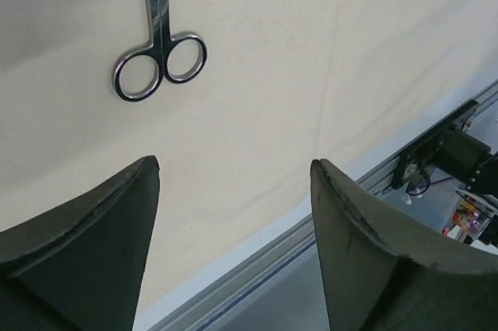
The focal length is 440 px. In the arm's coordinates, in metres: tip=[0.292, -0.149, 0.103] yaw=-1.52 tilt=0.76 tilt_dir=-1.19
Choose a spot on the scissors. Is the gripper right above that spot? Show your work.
Scissors: at (161, 43)
Spot straight below the gripper: (115, 65)
Offset right in the image ≈ 0.024 m
Offset up in the image ≈ 0.004 m
Image right, in the arm's axes = (cos(yaw), sin(yaw)) = (cos(-1.52), sin(-1.52)) = (0.051, -0.999)
Image up, in the arm's axes = (-sin(yaw), cos(yaw)) = (0.999, 0.051)
Move = offset right × image right + offset up × image up = 0.024 × (0.051, -0.999) + 0.004 × (0.999, 0.051) = (0.005, -0.024) m
New position = tip + move = (0.292, -0.149) + (0.005, -0.024) = (0.297, -0.173) m
Length of the move = √(0.005² + (-0.024)²) = 0.025 m
Lined up (within 0.02 m)? 0.025 ≥ 0.02, so no
